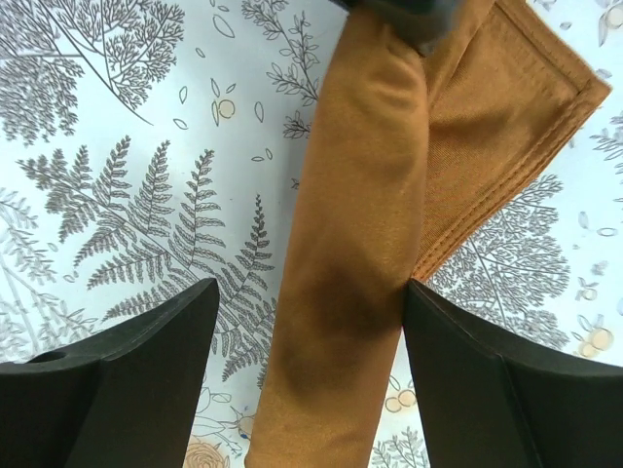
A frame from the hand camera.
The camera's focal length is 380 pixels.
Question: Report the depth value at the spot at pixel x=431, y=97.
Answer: 147 mm

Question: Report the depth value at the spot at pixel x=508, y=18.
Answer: 148 mm

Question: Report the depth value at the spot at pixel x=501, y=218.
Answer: 169 mm

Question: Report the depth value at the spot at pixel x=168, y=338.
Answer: 99 mm

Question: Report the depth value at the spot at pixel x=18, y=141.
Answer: 171 mm

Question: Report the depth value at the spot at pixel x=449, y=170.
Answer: 161 mm

